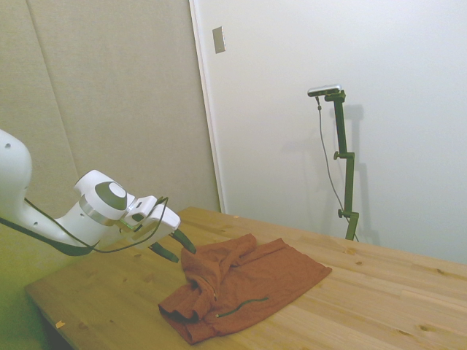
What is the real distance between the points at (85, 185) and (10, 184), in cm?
22.7
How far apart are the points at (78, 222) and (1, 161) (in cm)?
22.8
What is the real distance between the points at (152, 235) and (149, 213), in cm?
9.8
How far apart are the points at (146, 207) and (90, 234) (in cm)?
14.3
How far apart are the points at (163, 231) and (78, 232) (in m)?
0.209
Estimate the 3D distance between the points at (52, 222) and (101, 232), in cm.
9.9
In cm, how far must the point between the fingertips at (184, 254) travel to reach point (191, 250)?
4.9
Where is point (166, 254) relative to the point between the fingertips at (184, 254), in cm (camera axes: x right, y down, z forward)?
-5.5, 0.4, 0.5
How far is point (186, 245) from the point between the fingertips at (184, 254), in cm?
6.1
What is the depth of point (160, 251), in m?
0.857
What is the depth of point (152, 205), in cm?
74.9
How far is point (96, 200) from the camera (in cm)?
64.1
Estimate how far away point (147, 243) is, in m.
0.832
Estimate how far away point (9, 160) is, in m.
0.455
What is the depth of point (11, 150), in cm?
45.8
